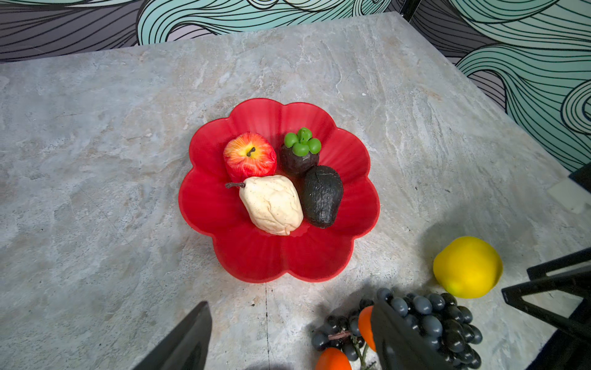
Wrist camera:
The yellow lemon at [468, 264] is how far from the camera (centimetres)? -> 24.5 cm
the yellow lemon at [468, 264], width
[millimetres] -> 76 mm
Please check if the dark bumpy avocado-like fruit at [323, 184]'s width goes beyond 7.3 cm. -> No
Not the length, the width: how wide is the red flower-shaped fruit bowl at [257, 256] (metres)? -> 0.244 m
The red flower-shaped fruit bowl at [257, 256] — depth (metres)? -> 0.237 m
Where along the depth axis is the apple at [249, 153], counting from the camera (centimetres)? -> 25.3 cm
